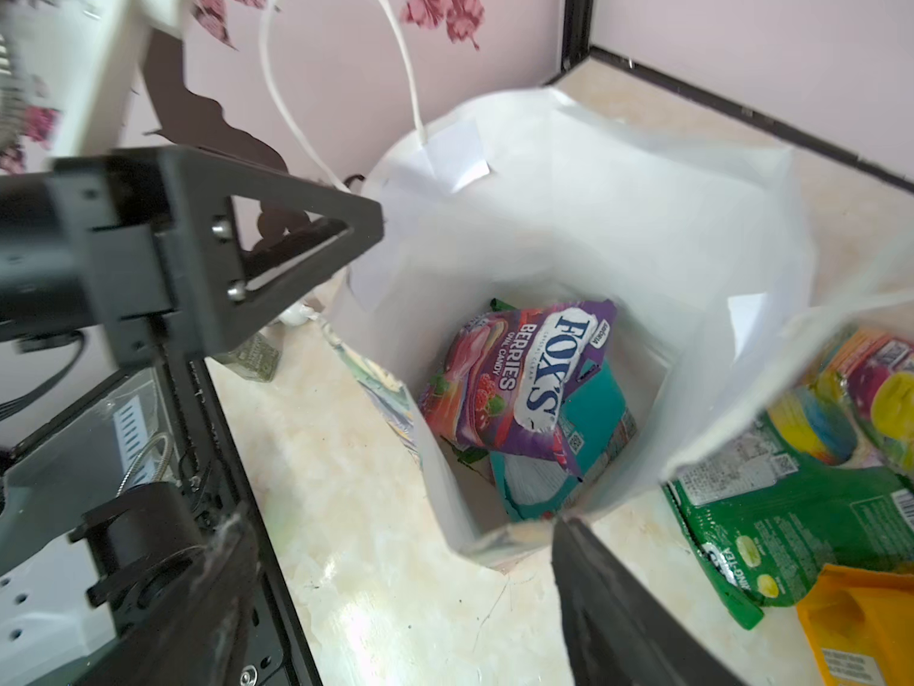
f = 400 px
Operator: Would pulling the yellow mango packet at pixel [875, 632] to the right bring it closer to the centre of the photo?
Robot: no
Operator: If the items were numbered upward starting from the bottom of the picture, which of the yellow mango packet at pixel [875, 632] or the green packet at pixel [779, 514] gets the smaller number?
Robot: the yellow mango packet
